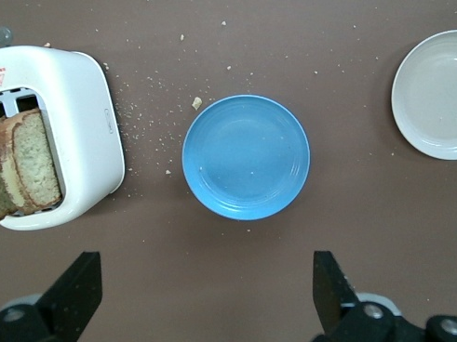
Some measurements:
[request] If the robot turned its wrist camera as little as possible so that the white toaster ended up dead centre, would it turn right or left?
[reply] left
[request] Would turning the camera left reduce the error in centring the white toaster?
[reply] yes
